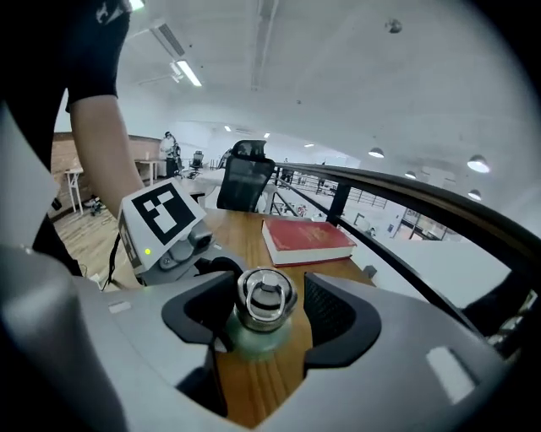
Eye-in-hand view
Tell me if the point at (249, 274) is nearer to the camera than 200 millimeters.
Yes
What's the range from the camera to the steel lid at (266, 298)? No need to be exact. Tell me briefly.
87 millimeters or so.
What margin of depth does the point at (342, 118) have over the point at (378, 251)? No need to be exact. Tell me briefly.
2793 millimeters more distance.
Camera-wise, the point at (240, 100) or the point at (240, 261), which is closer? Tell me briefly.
The point at (240, 261), by the look of it.
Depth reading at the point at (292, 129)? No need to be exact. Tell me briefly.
It's 3640 millimeters away.
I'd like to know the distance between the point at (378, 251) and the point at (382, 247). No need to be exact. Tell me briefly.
They're about 18 millimeters apart.
